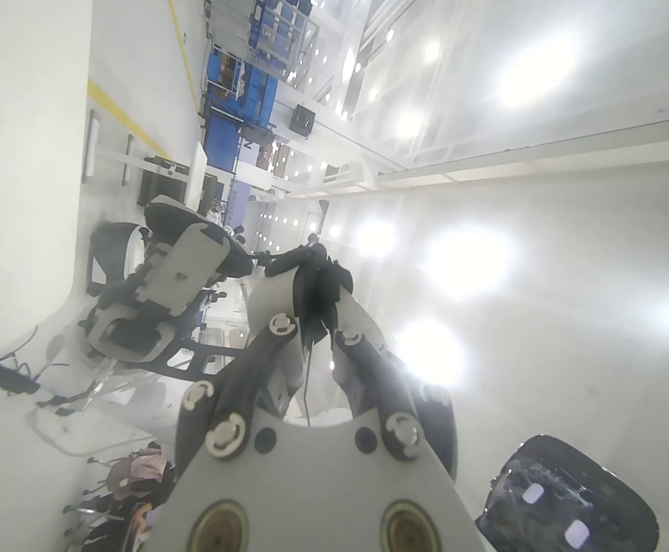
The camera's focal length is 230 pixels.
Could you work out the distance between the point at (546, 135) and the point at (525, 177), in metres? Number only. 0.52
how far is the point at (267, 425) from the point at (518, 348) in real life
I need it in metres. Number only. 4.07
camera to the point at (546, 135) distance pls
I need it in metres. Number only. 3.03
